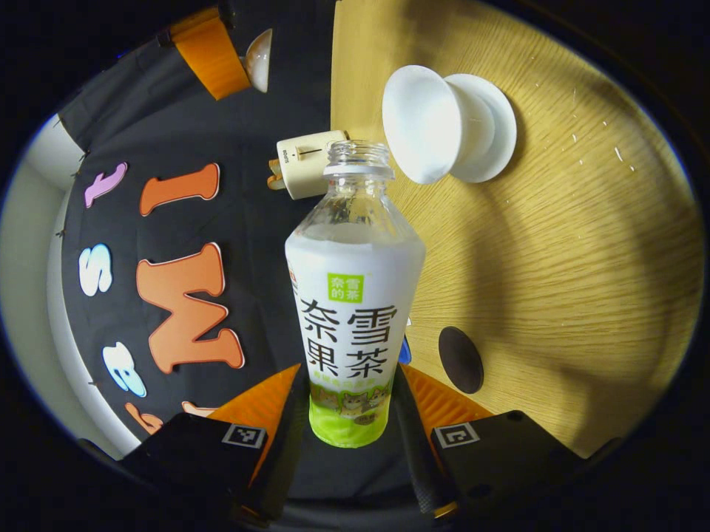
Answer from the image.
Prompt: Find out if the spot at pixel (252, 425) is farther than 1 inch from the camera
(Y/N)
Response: Y.

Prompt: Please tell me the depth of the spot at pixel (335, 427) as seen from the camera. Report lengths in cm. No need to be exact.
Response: 11 centimetres.

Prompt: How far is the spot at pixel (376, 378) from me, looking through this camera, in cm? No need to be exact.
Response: 10 centimetres.

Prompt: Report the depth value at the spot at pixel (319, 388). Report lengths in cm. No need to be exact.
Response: 11 centimetres.

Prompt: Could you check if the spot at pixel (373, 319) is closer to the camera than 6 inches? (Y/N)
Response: Y.

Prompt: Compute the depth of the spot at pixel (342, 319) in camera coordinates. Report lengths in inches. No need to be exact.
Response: 3 inches.

